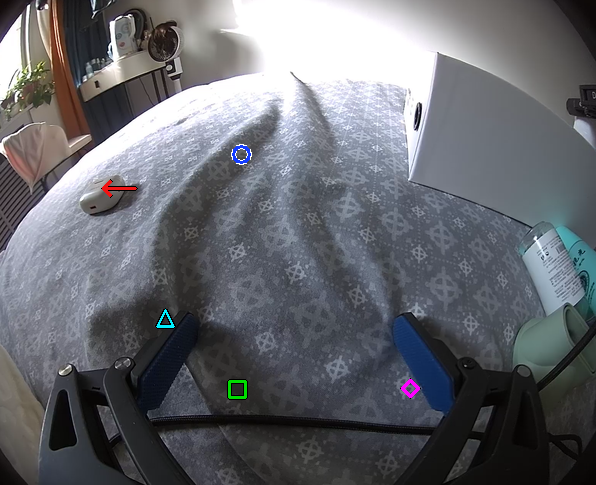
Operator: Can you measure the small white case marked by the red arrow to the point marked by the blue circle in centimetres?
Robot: 12.5 cm
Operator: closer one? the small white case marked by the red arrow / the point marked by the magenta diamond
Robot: the point marked by the magenta diamond
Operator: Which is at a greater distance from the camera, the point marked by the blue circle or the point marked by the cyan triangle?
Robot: the point marked by the blue circle
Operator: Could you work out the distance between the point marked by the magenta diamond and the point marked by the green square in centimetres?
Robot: 7.5 cm
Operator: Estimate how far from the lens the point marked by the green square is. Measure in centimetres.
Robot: 8.4 cm
